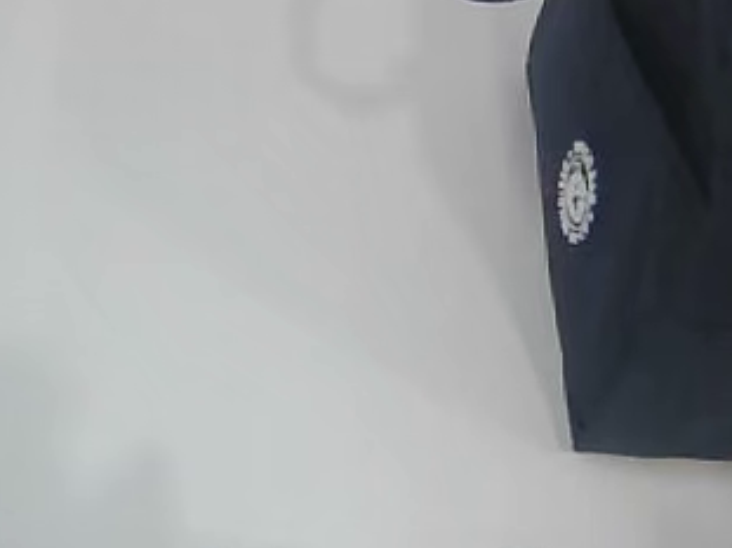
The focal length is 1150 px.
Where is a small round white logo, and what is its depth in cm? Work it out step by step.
Location: (577, 170)
Edges: (576, 142), (576, 243)
Apparent size = 243 - 142 = 101 px
Real size: about 3.4 cm
Distance from the camera = focal length * real size / apparent size = 1150 * 3.4 / 101 = 38.7 cm
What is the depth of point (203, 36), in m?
0.511
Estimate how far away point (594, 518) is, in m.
0.376
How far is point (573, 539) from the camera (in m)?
0.372
